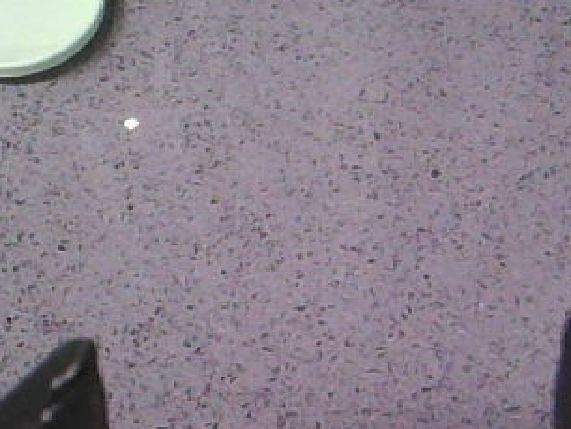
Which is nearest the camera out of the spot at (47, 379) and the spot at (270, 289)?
spot at (47, 379)
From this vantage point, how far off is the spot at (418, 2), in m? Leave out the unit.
0.379
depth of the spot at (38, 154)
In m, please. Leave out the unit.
0.349
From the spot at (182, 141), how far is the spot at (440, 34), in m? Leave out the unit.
0.114
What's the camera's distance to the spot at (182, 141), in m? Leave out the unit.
0.350
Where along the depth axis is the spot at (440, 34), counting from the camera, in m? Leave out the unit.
0.371
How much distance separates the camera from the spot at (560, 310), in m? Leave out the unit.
0.315
